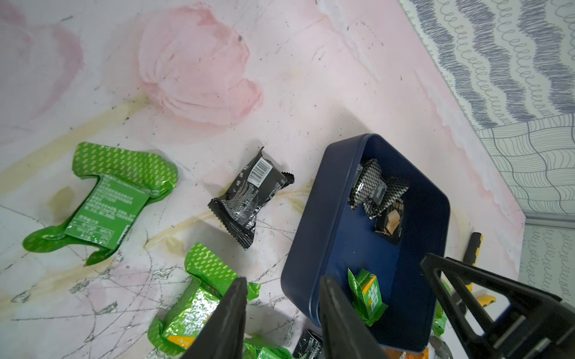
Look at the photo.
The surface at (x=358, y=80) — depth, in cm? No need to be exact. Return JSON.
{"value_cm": 29}
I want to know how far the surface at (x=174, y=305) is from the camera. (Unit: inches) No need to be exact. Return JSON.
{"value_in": 7}
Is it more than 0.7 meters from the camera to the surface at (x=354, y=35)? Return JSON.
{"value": false}
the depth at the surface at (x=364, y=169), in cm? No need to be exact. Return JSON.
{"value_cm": 25}
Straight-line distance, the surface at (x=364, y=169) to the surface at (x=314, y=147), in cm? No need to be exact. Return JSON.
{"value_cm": 7}
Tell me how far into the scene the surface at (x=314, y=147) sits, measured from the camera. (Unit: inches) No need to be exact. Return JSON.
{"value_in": 10}
